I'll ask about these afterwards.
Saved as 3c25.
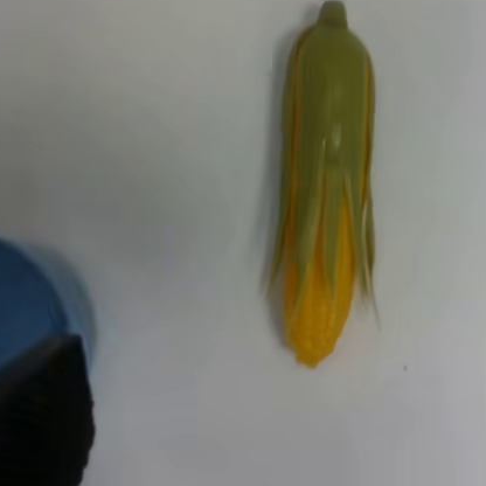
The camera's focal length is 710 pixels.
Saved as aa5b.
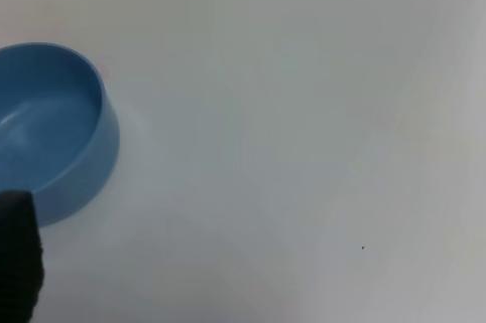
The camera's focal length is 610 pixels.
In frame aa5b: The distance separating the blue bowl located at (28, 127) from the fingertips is 35.5 centimetres.
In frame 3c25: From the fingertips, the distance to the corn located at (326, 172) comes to 25.4 centimetres.
